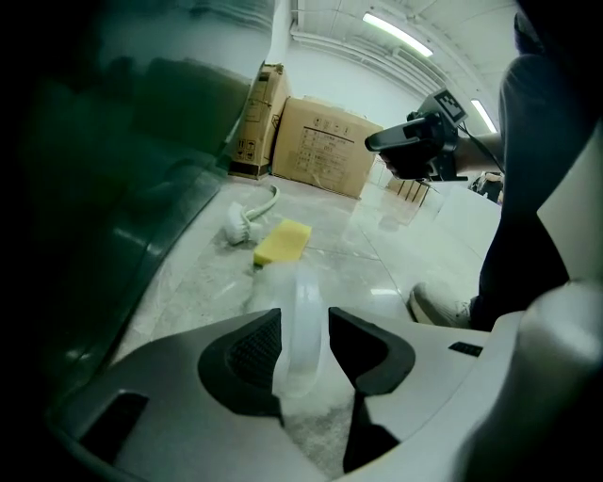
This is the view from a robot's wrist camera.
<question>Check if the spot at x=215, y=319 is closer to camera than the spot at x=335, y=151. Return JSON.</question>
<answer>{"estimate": true}</answer>
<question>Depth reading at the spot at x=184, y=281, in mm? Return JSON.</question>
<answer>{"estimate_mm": 173}</answer>
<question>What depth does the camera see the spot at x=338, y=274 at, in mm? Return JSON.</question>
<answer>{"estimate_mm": 269}</answer>
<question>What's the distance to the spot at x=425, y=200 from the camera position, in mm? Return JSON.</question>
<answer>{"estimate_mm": 2198}</answer>
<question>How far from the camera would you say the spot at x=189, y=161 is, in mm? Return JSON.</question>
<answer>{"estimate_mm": 188}</answer>
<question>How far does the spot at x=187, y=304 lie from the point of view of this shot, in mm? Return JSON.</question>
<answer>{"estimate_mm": 149}</answer>
